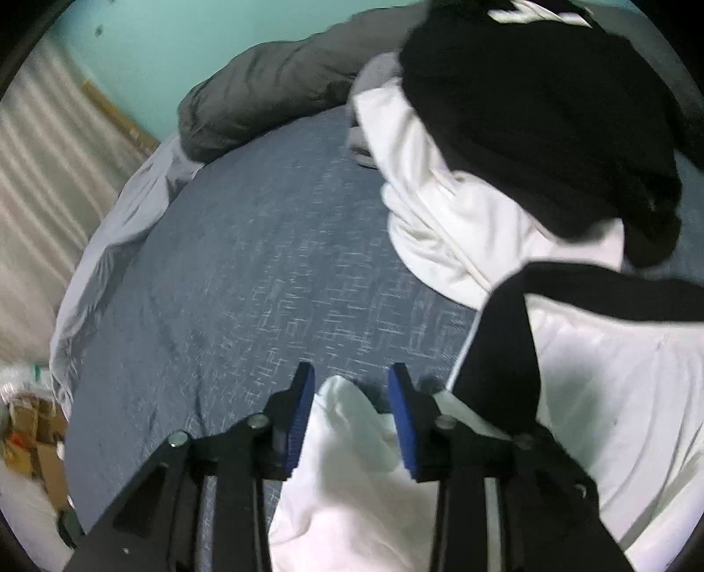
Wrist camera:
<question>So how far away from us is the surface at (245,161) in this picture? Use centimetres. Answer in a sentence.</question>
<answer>The surface at (245,161) lies at roughly 43 centimeters from the camera.</answer>
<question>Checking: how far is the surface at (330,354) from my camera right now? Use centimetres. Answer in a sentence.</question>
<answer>In this image, the depth of the surface at (330,354) is roughly 16 centimeters.</answer>
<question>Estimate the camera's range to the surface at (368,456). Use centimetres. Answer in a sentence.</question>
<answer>Seen from the camera, the surface at (368,456) lies at a depth of 11 centimeters.</answer>
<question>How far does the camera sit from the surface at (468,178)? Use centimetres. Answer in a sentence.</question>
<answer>The range from the camera to the surface at (468,178) is 15 centimeters.</answer>
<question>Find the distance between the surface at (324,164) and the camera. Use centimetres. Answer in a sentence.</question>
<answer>As far as I can tell, the surface at (324,164) is 28 centimeters from the camera.</answer>
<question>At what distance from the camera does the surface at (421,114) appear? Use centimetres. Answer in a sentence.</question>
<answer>The depth of the surface at (421,114) is 16 centimeters.</answer>
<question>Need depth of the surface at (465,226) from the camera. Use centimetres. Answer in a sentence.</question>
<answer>Seen from the camera, the surface at (465,226) lies at a depth of 14 centimeters.</answer>
